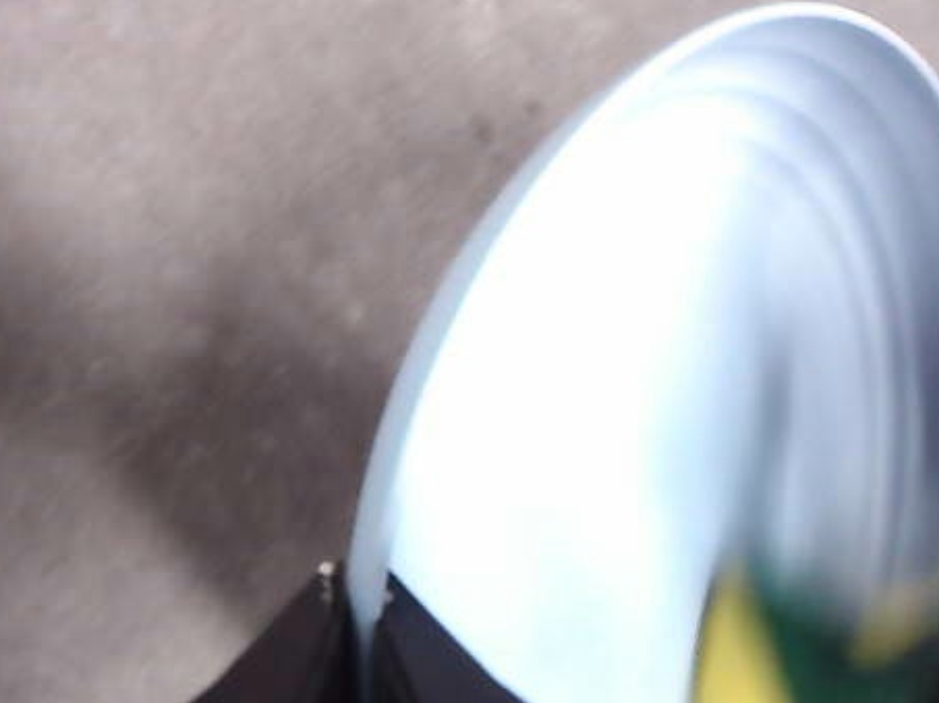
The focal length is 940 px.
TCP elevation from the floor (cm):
13.7
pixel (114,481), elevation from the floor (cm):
0.0
